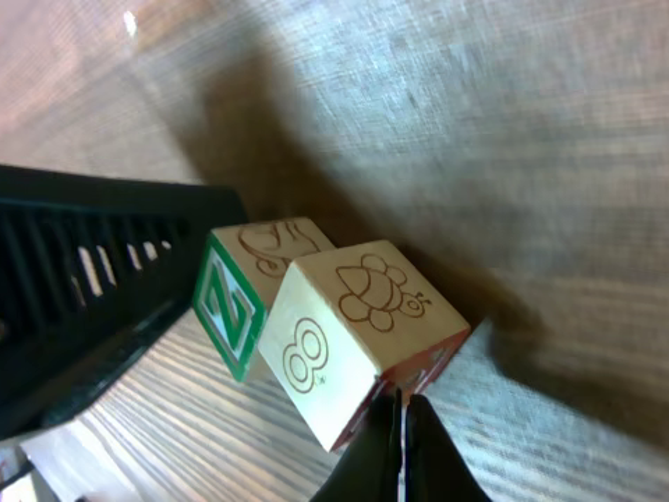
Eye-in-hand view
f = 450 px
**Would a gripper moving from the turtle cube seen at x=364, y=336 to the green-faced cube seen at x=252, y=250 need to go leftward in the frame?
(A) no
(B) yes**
B

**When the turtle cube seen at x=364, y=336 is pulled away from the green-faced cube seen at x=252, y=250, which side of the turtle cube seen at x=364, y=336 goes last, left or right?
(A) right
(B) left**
B

